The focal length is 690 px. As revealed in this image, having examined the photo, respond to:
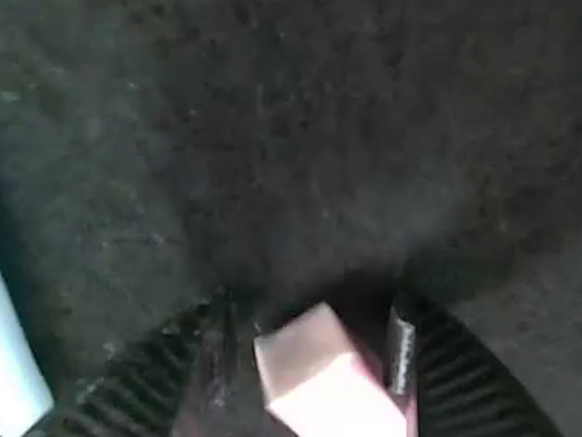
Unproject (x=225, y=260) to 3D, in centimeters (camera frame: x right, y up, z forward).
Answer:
(-1.1, -0.7, 12.1)

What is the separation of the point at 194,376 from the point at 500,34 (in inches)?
2.67

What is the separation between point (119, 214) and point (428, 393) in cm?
5.6

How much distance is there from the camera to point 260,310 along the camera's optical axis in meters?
0.129

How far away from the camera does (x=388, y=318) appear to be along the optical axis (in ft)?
0.408

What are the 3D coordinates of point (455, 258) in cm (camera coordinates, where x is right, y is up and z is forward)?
(2.9, -0.7, 12.2)

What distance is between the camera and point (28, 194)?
11.1 cm

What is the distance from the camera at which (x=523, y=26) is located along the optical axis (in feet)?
0.315

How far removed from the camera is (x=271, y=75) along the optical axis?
0.327 ft

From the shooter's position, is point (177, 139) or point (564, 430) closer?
point (177, 139)

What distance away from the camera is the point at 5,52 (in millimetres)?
97

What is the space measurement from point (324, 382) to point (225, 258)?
27 mm

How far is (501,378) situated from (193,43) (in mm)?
66

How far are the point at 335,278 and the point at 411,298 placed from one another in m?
0.014

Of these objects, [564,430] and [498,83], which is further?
[564,430]

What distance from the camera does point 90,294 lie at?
0.410 ft

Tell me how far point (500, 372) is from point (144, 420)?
0.053 meters

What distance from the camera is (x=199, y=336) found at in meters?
0.115

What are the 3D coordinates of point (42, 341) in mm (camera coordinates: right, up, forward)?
(-47, -23, 132)

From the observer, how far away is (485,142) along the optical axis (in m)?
0.108
